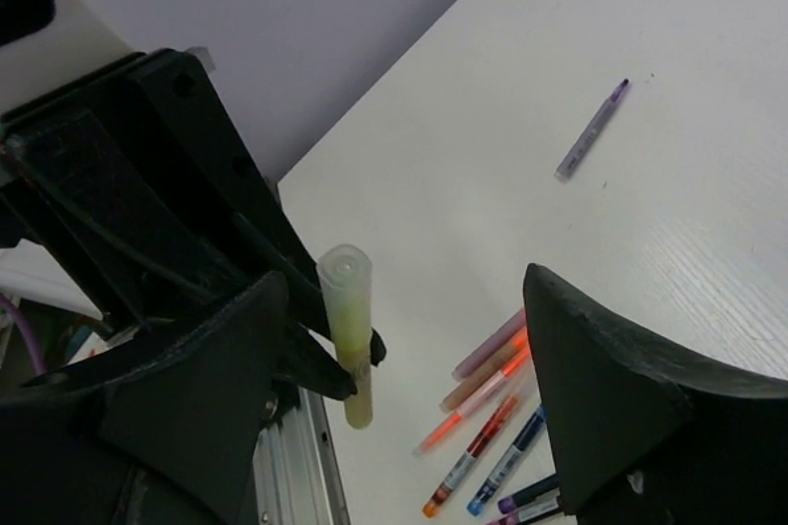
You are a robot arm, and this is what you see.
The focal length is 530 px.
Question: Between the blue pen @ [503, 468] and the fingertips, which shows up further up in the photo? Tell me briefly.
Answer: The fingertips are further up in the photo.

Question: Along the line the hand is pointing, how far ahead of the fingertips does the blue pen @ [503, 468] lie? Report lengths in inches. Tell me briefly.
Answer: Estimated 0.6 inches.

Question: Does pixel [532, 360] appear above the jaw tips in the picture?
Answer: No.

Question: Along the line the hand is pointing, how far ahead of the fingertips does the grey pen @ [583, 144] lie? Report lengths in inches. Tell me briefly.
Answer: Estimated 9.7 inches.

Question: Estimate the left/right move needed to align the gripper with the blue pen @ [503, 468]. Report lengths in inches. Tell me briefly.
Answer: Maybe 2.5 inches to the right.

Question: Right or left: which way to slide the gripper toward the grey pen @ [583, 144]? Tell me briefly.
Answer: Right, judging by the image.

